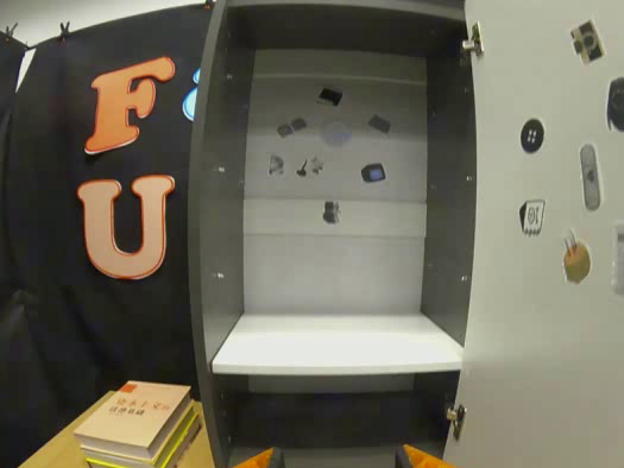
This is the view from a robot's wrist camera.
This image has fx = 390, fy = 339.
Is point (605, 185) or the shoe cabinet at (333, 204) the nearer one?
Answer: point (605, 185)
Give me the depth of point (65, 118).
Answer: about 36.6 inches
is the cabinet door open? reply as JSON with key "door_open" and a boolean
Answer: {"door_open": true}
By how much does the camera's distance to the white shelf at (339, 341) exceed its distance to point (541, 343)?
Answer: about 9.1 inches
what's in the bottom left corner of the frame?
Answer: It's a small stack of books.
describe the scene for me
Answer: A tall dark grey cabinet stands open, with its white door swung out to the right and small stickers on the back panel and door. Black fabric with large orange-edged letters hangs to the left, above some books. Two orange-tipped gripper fingers poke in at the bottom.
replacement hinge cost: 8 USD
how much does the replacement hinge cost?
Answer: 8 USD
